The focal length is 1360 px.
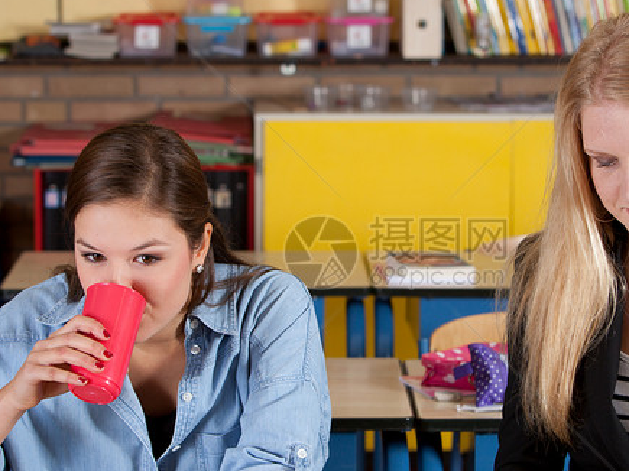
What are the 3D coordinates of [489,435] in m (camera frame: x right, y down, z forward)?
(0.34, 0.39, 2.59)

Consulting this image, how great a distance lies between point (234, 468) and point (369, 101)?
260 cm

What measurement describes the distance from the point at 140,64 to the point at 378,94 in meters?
0.74

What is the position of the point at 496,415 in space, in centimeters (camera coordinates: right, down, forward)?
(33, 32, 243)

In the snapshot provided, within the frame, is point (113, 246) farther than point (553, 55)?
No

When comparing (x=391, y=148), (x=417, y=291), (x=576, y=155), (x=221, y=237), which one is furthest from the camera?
(x=391, y=148)

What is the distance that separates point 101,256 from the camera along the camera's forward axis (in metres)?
1.74

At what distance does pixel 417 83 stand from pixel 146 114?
0.88 m

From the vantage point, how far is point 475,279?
3.31m

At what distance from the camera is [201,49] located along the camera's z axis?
13.8 feet

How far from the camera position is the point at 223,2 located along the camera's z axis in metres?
4.28

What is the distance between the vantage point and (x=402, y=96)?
4364 millimetres

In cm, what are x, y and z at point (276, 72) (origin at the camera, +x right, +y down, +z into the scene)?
(-12, -52, 437)

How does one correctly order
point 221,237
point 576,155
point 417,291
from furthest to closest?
1. point 417,291
2. point 221,237
3. point 576,155

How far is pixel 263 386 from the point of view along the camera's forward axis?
5.79 ft

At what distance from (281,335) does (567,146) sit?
1.49 ft

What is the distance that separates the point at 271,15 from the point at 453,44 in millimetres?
583

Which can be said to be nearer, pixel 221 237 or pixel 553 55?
pixel 221 237

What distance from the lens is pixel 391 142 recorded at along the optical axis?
13.0 ft

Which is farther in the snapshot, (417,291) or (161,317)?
(417,291)

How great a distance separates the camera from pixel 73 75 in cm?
438

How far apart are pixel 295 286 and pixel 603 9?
2.52 meters

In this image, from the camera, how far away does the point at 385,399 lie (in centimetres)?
249
